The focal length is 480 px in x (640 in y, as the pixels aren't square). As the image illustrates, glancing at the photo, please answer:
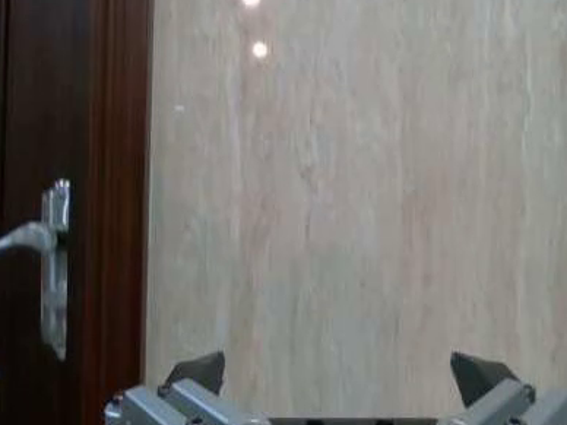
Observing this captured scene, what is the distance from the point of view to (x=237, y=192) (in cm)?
46.6

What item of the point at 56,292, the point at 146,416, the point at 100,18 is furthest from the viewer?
the point at 56,292

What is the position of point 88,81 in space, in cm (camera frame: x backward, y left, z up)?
(-45.5, 18.2, 9.3)

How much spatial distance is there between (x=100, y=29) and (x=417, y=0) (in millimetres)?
310

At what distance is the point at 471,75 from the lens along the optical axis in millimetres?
473

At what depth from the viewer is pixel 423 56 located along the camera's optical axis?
471 millimetres

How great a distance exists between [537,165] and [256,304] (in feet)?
1.011

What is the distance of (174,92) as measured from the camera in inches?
18.33

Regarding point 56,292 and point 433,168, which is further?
point 56,292

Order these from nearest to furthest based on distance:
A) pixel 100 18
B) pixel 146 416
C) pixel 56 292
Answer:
pixel 146 416
pixel 100 18
pixel 56 292

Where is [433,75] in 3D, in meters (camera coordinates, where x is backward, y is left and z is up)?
(-0.472, -0.154, 0.106)

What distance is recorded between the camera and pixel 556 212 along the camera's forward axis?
474 millimetres

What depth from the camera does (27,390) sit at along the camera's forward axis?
1.839 ft

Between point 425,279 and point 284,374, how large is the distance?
0.521ft

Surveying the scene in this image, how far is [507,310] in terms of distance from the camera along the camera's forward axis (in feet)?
1.549

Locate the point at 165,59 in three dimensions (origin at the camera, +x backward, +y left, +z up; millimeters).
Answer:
(-465, 113, 112)

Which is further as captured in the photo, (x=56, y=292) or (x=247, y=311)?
(x=56, y=292)

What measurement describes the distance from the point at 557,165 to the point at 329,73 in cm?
25.0

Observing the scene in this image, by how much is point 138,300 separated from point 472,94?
36.2 centimetres

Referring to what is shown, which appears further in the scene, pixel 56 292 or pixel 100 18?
pixel 56 292

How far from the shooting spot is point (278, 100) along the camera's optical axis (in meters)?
0.468

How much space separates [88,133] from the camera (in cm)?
45.2

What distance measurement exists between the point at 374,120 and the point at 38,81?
15.21 inches
